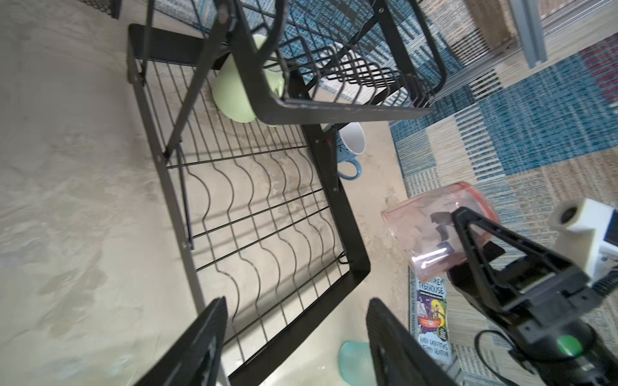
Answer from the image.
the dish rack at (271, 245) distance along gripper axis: 21.3 cm
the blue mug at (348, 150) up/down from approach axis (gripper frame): down 3.6 cm
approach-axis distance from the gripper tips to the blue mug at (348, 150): 32.6 cm
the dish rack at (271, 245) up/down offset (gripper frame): down 15.1 cm
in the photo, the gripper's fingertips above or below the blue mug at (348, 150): below
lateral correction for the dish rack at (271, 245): left
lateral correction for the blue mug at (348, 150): right 9.3 cm
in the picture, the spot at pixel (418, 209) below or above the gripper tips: above
